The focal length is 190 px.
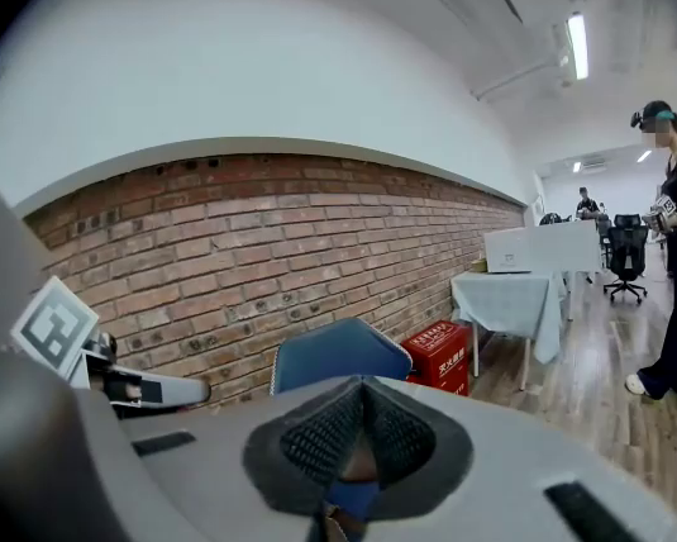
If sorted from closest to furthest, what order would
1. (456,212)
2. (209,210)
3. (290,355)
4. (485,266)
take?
(290,355) < (209,210) < (485,266) < (456,212)

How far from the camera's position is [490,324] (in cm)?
89.5

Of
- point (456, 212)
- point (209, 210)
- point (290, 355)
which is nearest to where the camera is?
point (290, 355)

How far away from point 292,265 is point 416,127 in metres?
1.00

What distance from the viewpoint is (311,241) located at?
0.73 metres

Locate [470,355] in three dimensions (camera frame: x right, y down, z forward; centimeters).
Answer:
(97.6, 62.6, 114.4)

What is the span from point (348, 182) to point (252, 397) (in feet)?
3.08

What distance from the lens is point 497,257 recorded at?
35.59 inches

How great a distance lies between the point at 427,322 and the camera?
1.00 meters

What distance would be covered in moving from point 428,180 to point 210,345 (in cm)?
140.6

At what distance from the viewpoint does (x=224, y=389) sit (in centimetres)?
53.9

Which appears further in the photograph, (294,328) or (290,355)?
(294,328)

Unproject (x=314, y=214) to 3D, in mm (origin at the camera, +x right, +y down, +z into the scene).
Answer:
(-96, -221, 743)

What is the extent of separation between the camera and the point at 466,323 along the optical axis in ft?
3.40

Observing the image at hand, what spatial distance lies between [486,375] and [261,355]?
1449 millimetres

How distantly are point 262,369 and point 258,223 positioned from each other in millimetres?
505

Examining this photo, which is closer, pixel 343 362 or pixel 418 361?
pixel 343 362

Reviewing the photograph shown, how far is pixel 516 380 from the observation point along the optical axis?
0.84 meters

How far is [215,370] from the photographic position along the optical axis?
0.54m

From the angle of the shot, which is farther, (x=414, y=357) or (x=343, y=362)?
(x=414, y=357)

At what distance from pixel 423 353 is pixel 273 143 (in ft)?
3.30

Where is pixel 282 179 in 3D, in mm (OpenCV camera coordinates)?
(-215, -348, 693)

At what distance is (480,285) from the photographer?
37.59 inches
